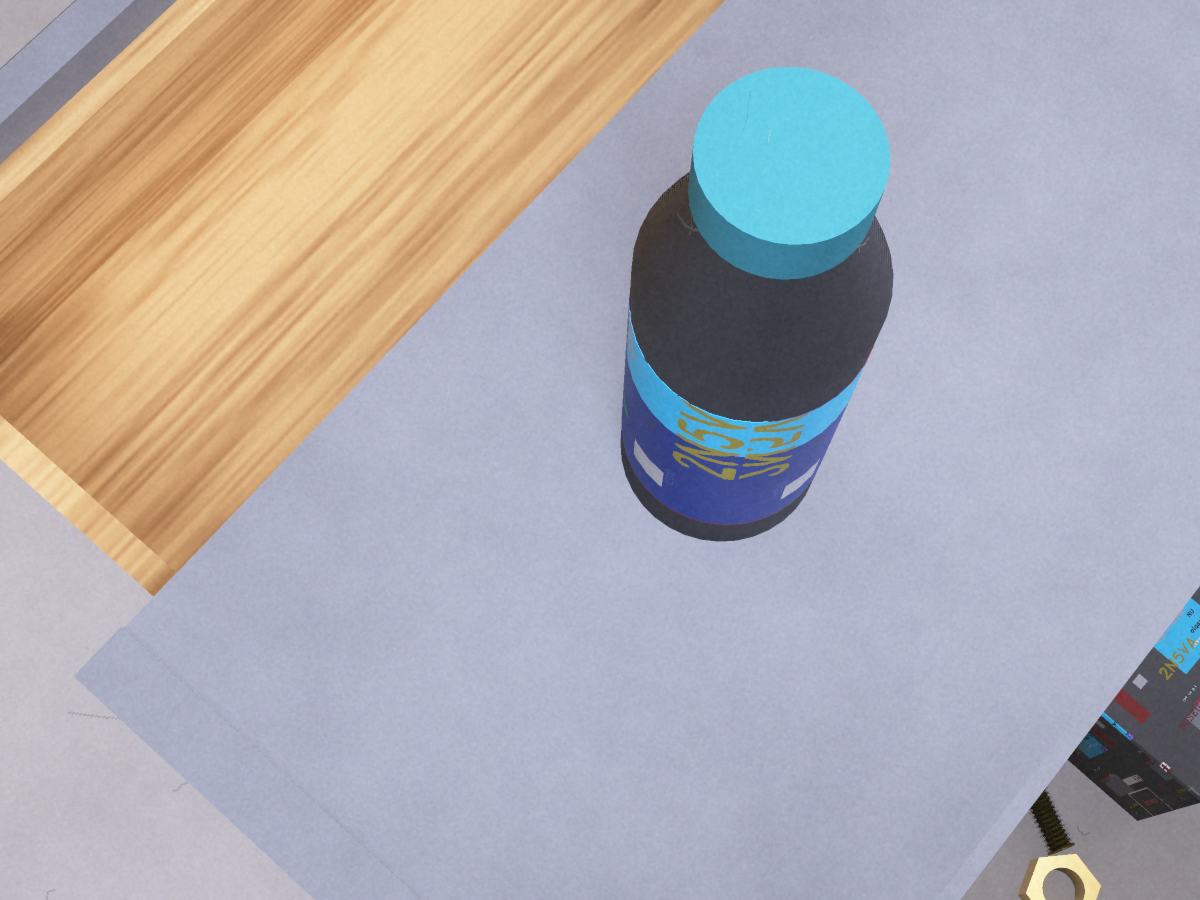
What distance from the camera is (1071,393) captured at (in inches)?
15.62

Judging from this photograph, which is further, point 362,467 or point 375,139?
point 375,139

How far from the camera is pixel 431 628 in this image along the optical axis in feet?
1.242

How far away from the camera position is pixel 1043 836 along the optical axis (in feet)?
2.151

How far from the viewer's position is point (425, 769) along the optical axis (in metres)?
0.369

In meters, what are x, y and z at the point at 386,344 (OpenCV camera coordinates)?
(-0.064, -0.032, 0.501)

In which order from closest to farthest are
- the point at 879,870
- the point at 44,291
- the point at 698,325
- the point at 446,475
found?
1. the point at 698,325
2. the point at 879,870
3. the point at 446,475
4. the point at 44,291

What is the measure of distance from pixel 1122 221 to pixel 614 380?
132 millimetres

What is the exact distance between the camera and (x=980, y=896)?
26.10 inches

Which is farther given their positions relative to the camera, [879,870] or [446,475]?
[446,475]

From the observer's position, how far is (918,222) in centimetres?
41.0

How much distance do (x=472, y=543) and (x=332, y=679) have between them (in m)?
0.044

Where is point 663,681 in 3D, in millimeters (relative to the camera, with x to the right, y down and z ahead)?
(14, 52, 375)

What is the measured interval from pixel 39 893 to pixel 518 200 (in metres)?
0.351

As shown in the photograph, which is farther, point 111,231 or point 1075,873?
point 1075,873

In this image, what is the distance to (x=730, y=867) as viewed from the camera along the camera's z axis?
14.29 inches

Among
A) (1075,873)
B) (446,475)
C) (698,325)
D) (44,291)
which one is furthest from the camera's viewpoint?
(1075,873)

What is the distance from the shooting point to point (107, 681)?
37.4 centimetres

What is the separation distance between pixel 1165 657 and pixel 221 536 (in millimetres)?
380

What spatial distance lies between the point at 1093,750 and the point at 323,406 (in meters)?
0.337

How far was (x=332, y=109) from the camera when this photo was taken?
0.525 meters

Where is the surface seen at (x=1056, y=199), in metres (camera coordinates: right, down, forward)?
(0.112, -0.062, 0.412)

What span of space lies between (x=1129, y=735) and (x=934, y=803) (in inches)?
10.59
